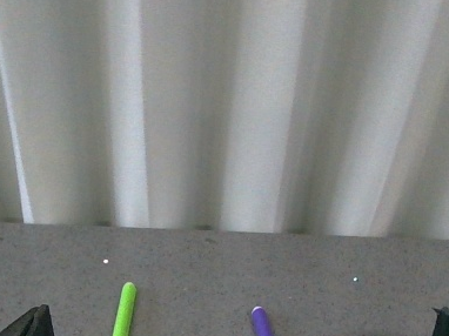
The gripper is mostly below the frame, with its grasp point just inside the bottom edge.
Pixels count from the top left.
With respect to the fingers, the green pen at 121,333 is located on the left.
